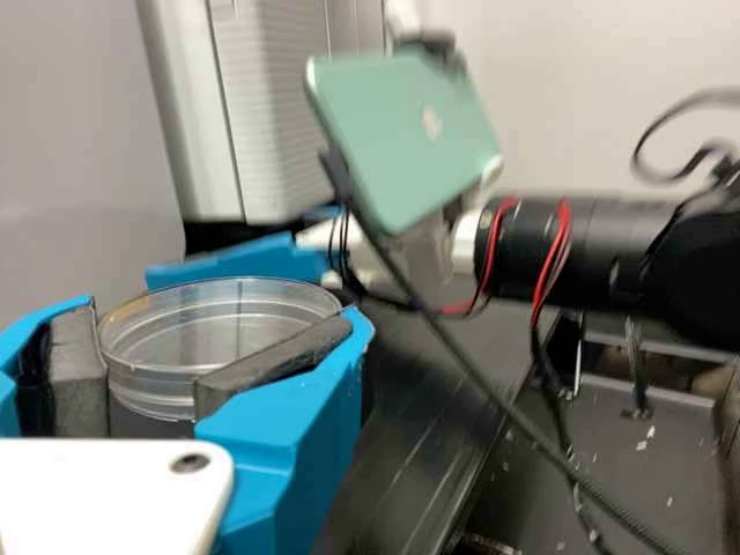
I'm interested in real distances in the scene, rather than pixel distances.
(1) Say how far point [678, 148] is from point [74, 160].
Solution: ~75.5 centimeters
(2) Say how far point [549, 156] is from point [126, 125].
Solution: ~59.8 centimeters
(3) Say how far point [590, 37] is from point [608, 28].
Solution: ~2.5 centimeters
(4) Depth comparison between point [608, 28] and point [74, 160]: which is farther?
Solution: Point [608, 28] is the farther one.
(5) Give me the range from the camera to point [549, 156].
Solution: About 80.7 centimeters.
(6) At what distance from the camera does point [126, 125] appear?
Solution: Maybe 51.0 centimeters.
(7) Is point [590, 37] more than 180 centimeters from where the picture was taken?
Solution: nope
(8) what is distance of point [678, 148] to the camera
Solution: Roughly 73.9 centimeters from the viewpoint.
